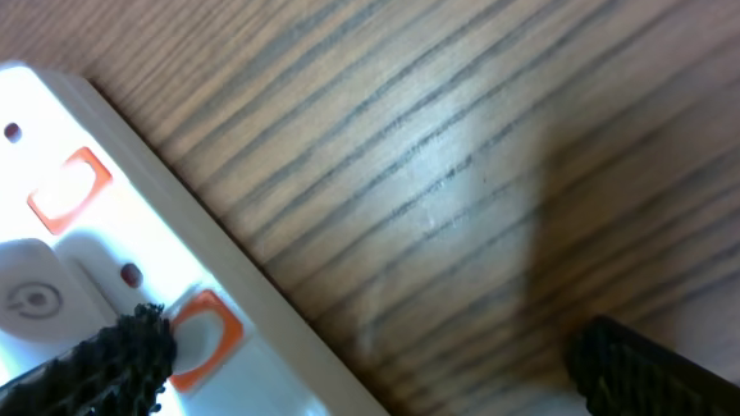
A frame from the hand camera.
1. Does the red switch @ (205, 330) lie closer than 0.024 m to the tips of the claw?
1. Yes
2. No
2
